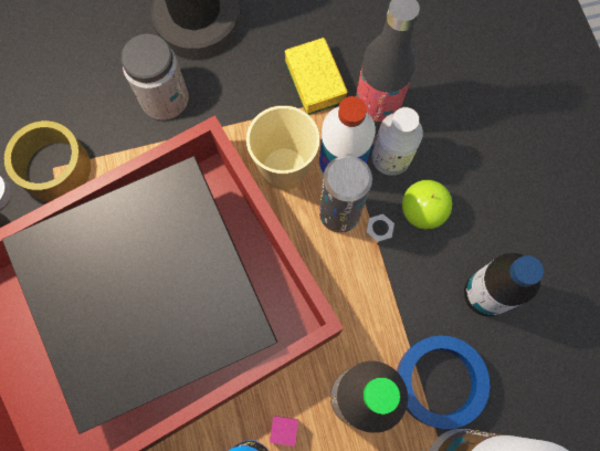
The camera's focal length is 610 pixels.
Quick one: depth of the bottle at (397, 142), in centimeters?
72.2 centimeters
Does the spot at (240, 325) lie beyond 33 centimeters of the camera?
Yes
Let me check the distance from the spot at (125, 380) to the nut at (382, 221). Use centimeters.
36.2 centimeters
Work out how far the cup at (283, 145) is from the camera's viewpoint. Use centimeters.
80.1 centimeters
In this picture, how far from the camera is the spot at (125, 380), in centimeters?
63.5 centimeters
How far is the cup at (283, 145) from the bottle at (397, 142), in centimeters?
15.8 centimeters
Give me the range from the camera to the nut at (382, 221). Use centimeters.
77.3 centimeters
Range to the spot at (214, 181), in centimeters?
79.6 centimeters
